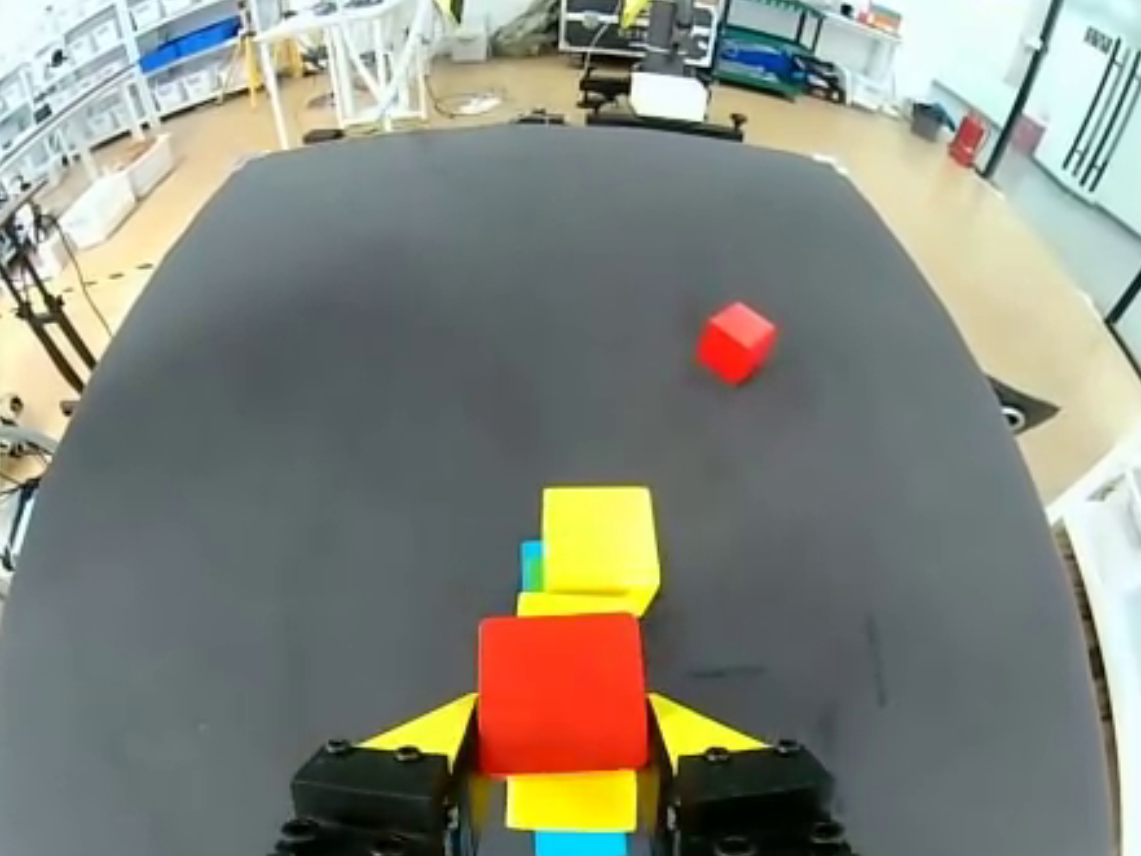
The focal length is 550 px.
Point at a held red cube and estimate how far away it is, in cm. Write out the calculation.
Location: (562, 691)
Opposite edges: (476, 699), (644, 691)
Size in pixels = sqrt((644 - 476)^2 + (699 - 691)^2) = 168 px
Actual size: about 3.3 cm
Distance = focal length * actual size / size in pixels = 550 * 3.3 / 168 = 10.8 cm
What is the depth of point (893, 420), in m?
0.288
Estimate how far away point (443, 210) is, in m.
0.367
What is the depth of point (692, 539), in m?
0.243
